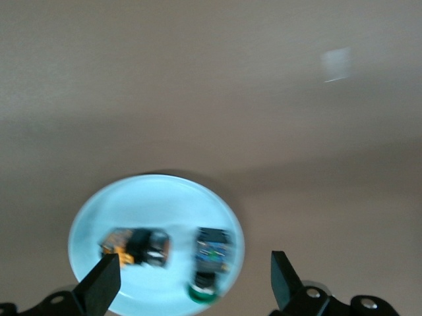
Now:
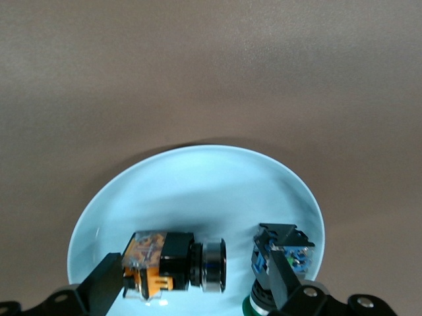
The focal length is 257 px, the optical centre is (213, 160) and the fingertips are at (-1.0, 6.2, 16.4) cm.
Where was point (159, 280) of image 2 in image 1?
[125, 257]
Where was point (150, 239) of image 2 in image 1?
[122, 232]
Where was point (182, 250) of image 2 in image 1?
[140, 240]
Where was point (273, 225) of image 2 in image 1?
[207, 229]
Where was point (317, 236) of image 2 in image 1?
[235, 238]
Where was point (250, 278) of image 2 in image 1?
[194, 267]
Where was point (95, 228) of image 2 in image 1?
[87, 222]
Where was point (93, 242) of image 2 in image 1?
[85, 231]
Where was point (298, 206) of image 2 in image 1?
[222, 217]
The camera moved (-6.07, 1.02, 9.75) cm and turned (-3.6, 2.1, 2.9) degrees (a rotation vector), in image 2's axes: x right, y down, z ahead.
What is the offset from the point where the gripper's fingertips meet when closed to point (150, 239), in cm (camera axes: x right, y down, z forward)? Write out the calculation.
Match in image 1: (122, 232)
Lens distortion: small
Without the rotation = (122, 232) rotated by (3.6, -2.1, -2.9) degrees = (116, 220)
Disparity in x = 116 - 150 = -34 px
Pixels from centre = 116 - 213 = -97 px
Depth = (focal length × move right - pixels from centre × move ahead) / disparity = (257 × (-6.07) - (-97) × 9.75) / (-34) = (-1559.99 - (-945.75)) / (-34) = -614.24 / (-34) = 18.1 cm
Right of the camera = (x - centre x) × depth / focal length = (150 - 213) × 18.1 / 257 = -4.4 cm
Down from the camera = (y - centre y) × depth / focal length = (239 - 160) × 18.1 / 257 = 5.6 cm
Offset = (right, down, depth) - fingertips = (-4.4, 5.6, 18.1) - (-1.0, 6.2, 16.4) = (-3.4, -0.6, 1.7) cm
Would the fingertips close on that exact spot? no
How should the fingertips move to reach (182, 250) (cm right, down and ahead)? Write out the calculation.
Match in image 1: (140, 240)
Lens distortion: small
Without the rotation = (140, 240) rotated by (3.6, -2.1, -2.9) degrees = (135, 227)
Disparity in x = 135 - 182 = -47 px
Pixels from centre = 135 - 213 = -78 px
Depth = (focal length × move right - pixels from centre × move ahead) / disparity = (257 × (-6.07) - (-78) × 9.75) / (-47) = (-1559.99 - (-760.5)) / (-47) = -799.49 / (-47) = 17.0 cm
Right of the camera = (x - centre x) × depth / focal length = (182 - 213) × 17.0 / 257 = -2.1 cm
Down from the camera = (y - centre y) × depth / focal length = (250 - 160) × 17.0 / 257 = 6.0 cm
Offset = (right, down, depth) - fingertips = (-2.1, 6.0, 17.0) - (-1.0, 6.2, 16.4) = (-1.1, -0.2, 0.6) cm
Would the fingertips close on that exact spot? maybe
